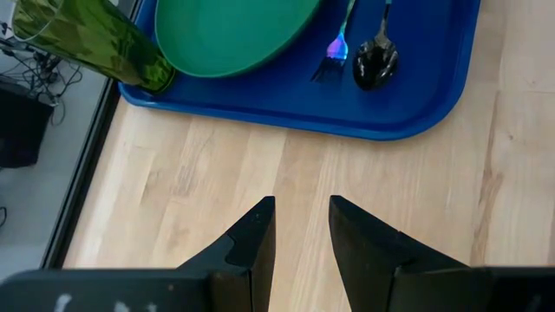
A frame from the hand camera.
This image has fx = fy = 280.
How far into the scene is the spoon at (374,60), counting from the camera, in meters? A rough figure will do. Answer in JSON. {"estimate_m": 0.27}
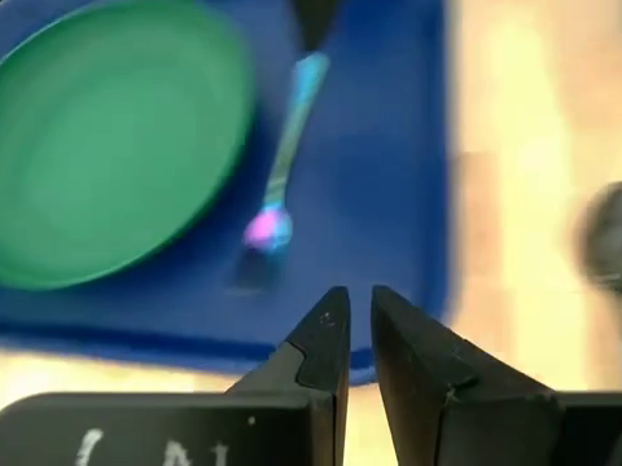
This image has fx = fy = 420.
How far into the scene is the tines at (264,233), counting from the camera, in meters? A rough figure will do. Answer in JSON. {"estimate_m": 0.29}
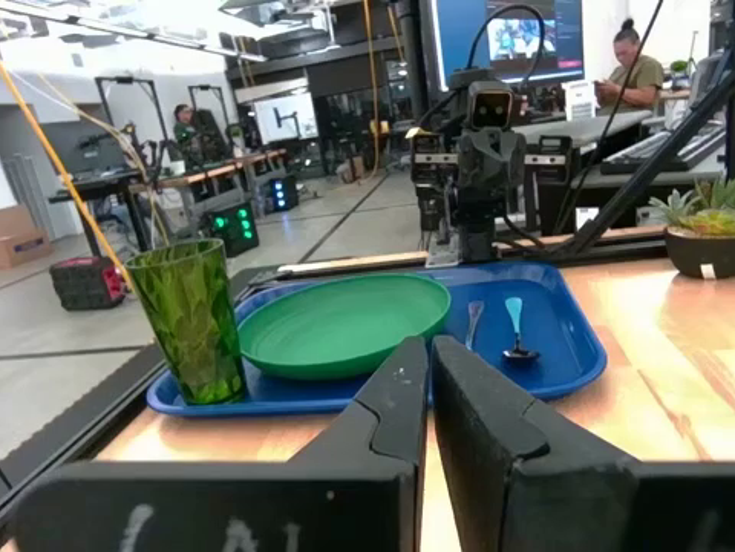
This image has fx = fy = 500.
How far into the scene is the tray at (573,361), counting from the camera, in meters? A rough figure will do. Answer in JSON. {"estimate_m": 0.46}
